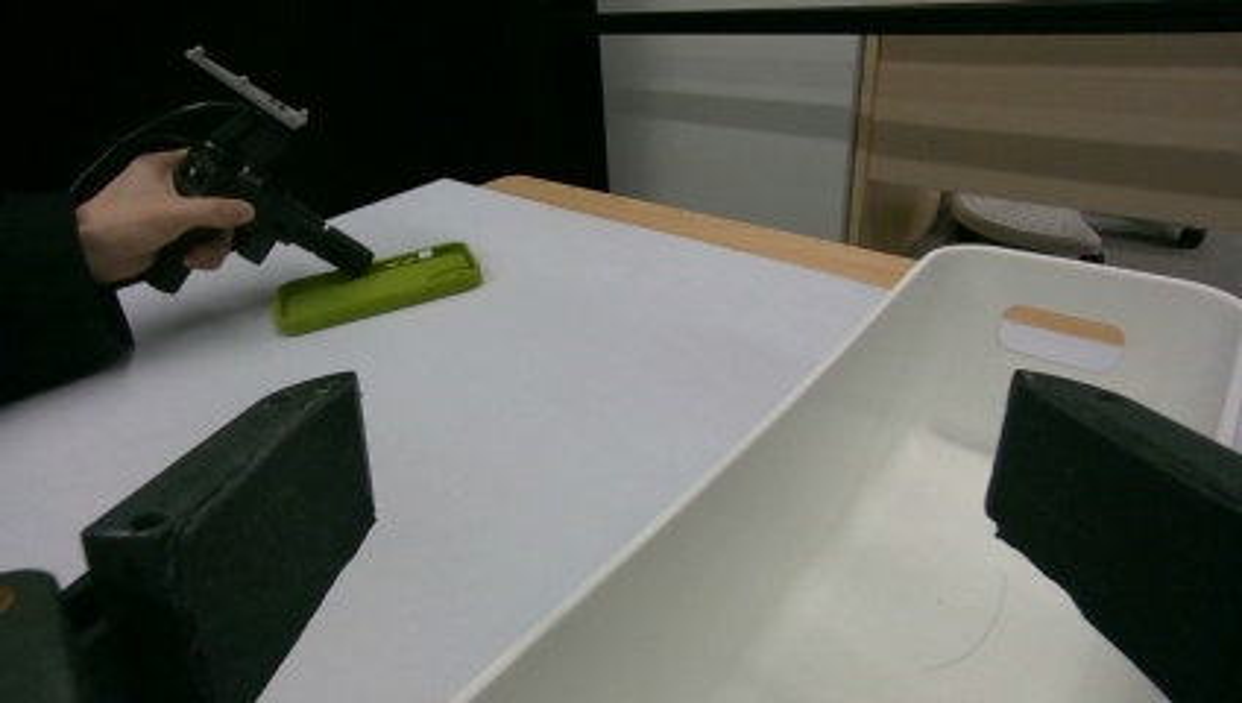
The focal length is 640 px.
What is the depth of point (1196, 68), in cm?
101.1
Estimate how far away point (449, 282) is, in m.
0.48
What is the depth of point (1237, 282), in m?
1.46
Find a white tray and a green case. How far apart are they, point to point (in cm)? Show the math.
White tray: at (821, 584), depth ≈ 23.5 cm
Green case: at (329, 300), depth ≈ 48.2 cm
Offset across the image ≈ 32.1 cm
Depth offset = 48.2 − 23.5 = 24.7 cm
Distance = √(offset across the image² + depth offset²) = √(32.1² + 24.7²) = 40.5 cm
